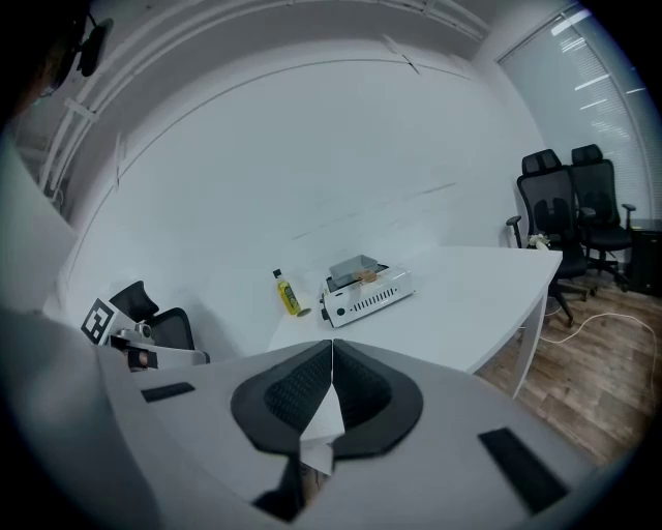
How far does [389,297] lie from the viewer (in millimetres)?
418

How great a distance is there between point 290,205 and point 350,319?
1.874 ft

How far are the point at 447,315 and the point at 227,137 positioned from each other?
1206 mm

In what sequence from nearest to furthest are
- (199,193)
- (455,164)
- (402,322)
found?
(402,322) < (199,193) < (455,164)

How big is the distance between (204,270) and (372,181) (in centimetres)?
99.2

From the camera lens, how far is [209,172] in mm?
638

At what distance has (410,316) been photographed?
34.9 centimetres

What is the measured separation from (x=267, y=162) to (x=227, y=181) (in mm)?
232

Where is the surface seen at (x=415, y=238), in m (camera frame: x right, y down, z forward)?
(0.433, -0.127, 0.761)

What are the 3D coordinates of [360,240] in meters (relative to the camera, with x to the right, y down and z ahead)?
(0.133, -0.107, 0.741)

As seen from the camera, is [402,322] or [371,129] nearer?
[402,322]

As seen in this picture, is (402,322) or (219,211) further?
(219,211)

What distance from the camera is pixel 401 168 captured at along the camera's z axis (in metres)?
0.72

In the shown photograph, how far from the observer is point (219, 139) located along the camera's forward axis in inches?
24.34

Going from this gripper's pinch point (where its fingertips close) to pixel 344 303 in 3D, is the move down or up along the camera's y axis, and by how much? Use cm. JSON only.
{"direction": "down", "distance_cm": 5.7}

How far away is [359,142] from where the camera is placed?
27.21 inches

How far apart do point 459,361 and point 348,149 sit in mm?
900

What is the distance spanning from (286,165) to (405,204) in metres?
0.64

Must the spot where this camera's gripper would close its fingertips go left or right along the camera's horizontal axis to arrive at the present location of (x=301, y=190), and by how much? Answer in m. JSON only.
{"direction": "left", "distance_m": 0.142}

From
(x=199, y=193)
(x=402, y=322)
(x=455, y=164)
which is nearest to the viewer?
(x=402, y=322)

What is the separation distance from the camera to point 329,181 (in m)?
0.70

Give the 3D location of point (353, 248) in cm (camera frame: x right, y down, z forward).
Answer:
(9.7, -6.7, 74.3)

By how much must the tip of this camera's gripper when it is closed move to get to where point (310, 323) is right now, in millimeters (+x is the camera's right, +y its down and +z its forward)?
(-70, 158, 415)

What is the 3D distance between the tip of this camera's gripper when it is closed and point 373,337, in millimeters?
272

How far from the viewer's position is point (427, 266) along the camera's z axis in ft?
1.90

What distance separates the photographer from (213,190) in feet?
2.15
